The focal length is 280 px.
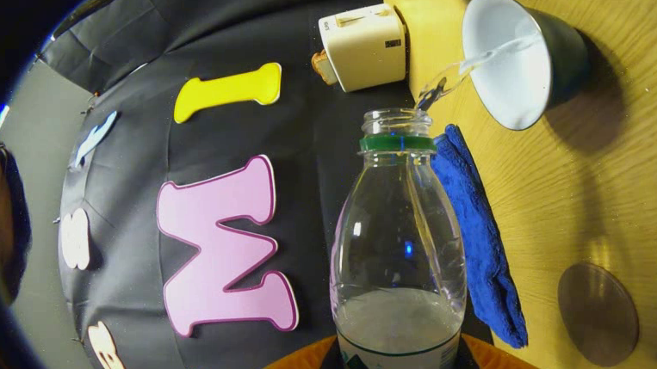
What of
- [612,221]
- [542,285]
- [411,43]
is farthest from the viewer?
[411,43]

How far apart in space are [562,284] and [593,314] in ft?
0.13

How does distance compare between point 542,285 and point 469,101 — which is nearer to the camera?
point 542,285

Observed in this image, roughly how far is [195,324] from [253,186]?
315 mm

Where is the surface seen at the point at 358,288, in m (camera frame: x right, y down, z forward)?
(0.010, 0.042, 0.092)

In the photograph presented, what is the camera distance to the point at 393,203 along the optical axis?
0.09m

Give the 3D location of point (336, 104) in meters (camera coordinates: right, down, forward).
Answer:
(0.010, -0.191, 0.561)

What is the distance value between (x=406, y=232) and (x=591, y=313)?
145mm

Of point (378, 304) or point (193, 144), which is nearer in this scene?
point (378, 304)

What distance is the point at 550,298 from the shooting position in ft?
0.47

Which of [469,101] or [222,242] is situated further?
[222,242]

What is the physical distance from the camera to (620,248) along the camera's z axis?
0.07 meters

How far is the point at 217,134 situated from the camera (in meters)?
0.57

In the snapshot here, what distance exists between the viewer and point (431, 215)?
0.298 ft

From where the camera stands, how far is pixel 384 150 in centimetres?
9.7

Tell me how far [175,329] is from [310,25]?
89.0 cm

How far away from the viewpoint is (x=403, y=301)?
86 millimetres

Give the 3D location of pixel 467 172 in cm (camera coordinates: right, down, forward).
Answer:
(14.8, -1.7, 26.9)

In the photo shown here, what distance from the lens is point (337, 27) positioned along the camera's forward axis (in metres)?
0.41

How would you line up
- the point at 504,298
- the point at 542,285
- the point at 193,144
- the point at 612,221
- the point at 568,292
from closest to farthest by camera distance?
the point at 612,221 < the point at 568,292 < the point at 542,285 < the point at 504,298 < the point at 193,144

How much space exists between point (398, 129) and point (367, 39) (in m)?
0.41

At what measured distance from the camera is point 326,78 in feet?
1.81

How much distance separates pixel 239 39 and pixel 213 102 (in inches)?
11.05
